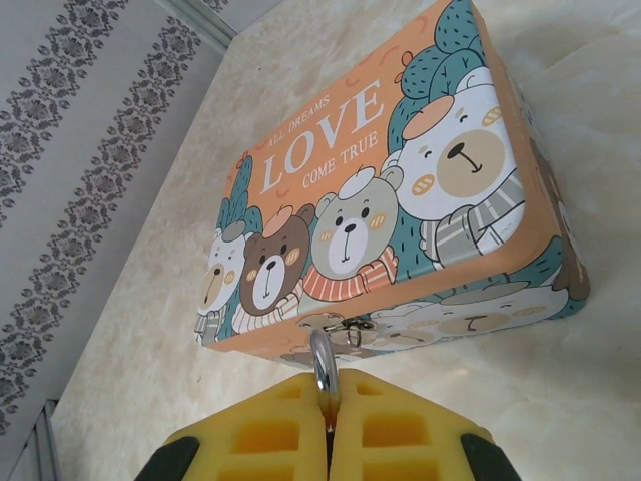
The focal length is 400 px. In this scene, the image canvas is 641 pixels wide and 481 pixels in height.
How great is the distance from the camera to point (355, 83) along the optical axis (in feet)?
0.638

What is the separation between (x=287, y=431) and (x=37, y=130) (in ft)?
2.408

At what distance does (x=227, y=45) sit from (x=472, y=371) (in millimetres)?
799

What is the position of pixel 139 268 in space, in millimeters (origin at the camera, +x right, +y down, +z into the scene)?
(-265, 34, 575)

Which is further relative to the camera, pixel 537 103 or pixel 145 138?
pixel 145 138

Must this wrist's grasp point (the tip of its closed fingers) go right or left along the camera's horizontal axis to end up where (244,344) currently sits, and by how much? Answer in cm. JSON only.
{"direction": "left", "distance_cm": 3.8}

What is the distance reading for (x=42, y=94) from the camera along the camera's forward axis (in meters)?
0.617

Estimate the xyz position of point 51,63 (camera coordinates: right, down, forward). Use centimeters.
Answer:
(-42.9, -28.9, 62.1)

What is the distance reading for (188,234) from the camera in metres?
0.484

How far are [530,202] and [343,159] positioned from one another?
8.8 cm

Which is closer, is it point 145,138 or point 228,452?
point 228,452

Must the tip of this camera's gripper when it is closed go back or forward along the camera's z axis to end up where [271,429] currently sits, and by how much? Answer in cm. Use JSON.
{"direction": "back", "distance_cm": 2.2}

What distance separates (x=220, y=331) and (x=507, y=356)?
0.130 m

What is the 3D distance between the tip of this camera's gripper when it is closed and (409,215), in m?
0.067

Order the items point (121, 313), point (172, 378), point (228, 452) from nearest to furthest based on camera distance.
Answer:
point (228, 452) → point (172, 378) → point (121, 313)

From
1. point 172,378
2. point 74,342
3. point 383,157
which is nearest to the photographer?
point 383,157

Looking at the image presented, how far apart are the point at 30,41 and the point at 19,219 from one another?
276mm

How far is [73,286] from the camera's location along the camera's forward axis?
0.660 metres

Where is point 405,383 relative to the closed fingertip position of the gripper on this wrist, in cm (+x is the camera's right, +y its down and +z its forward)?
(4.1, 3.2, 9.8)

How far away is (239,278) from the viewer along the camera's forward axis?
0.657 feet

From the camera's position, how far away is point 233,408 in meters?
0.074

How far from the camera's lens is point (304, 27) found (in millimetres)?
482

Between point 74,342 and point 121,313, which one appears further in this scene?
point 74,342

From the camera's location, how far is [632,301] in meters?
0.140

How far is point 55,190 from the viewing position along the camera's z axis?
636mm

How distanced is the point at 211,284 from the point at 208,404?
136 mm

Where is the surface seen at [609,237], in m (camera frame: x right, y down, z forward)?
(0.113, -0.003, 0.153)
